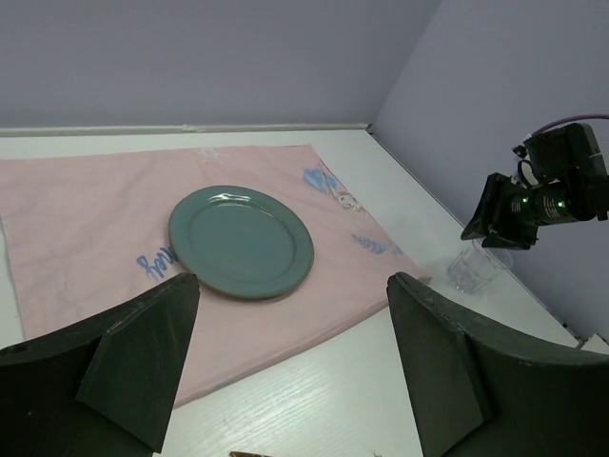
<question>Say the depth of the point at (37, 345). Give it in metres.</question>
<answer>0.076 m or so.</answer>
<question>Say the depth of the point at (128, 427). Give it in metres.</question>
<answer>0.090 m or so.</answer>
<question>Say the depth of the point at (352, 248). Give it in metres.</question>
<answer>0.648 m or so.</answer>
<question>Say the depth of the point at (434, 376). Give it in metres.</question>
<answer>0.094 m or so.</answer>
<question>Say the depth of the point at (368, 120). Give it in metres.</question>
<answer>1.057 m or so.</answer>
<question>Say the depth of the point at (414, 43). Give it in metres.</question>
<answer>0.914 m or so.</answer>
